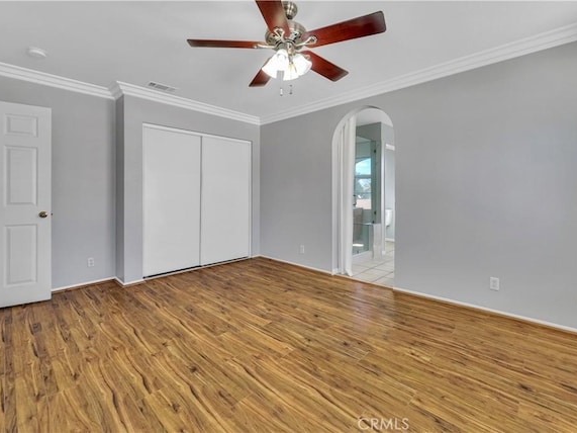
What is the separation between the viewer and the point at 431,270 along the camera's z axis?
3.15m

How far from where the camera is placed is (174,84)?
11.1ft

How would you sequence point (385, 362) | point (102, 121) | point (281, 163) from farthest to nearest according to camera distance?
point (281, 163) > point (102, 121) > point (385, 362)

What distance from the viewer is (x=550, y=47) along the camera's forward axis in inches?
96.6

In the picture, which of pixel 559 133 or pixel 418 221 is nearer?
pixel 559 133

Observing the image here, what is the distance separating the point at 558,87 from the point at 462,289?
1.94m

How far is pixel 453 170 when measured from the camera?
9.78ft

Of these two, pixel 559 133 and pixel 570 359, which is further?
pixel 559 133

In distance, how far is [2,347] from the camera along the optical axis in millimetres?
2049

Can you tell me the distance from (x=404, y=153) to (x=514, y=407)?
2.47 meters

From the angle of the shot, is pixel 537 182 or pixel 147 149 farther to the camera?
pixel 147 149

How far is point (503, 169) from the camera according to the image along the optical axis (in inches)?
106

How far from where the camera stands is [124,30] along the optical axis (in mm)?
2270

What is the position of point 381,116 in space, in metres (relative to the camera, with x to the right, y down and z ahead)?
(1.65, -1.78, 5.15)

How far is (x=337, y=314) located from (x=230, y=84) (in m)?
2.83

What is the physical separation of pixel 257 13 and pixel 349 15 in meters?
0.68

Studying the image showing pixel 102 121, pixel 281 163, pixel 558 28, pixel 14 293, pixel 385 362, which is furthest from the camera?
pixel 281 163

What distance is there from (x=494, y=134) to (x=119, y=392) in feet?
11.8

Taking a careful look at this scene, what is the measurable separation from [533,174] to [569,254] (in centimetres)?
71

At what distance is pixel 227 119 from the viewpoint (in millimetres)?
4545

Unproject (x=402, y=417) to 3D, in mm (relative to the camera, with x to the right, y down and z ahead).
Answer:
(586, 1036, 1491)

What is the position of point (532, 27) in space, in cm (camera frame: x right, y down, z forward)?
(193, -150, 233)

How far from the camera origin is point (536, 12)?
2.14 m
